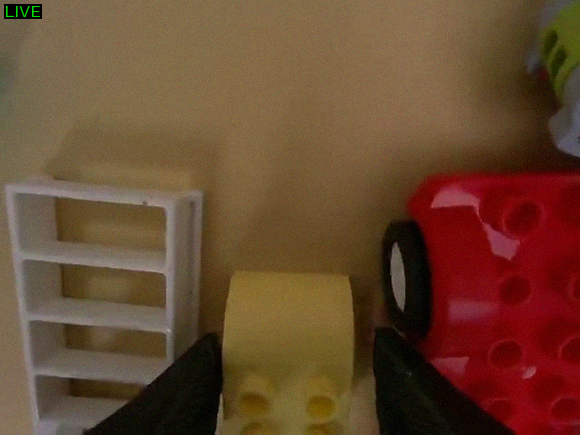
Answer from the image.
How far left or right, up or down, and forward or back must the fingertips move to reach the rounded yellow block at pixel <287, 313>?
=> To get to the rounded yellow block at pixel <287, 313>: 0.3 cm to the left, 1.7 cm up and 0.5 cm back.
